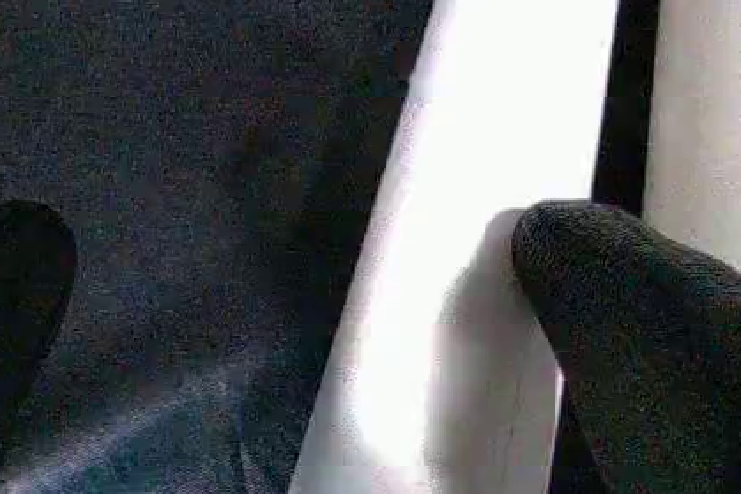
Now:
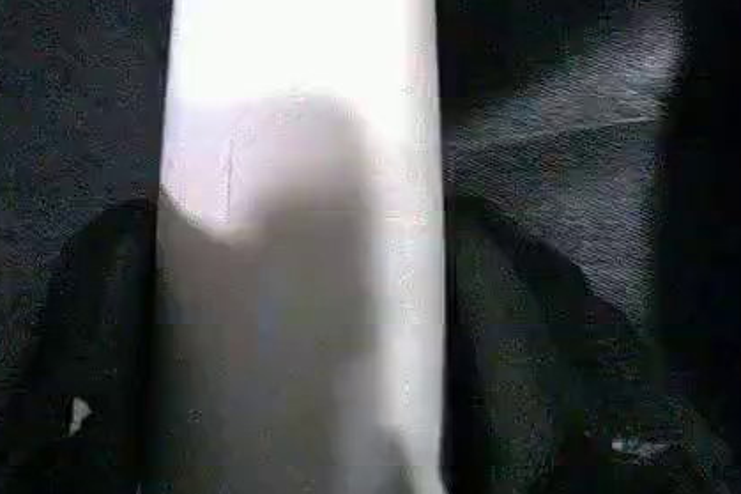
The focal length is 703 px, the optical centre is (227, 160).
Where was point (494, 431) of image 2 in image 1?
on the gripper
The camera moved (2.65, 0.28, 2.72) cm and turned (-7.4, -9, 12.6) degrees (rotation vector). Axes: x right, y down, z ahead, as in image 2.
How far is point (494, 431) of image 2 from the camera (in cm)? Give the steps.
Match in image 1: it moves with the camera, so can't triangulate
Depth: about 7.9 cm
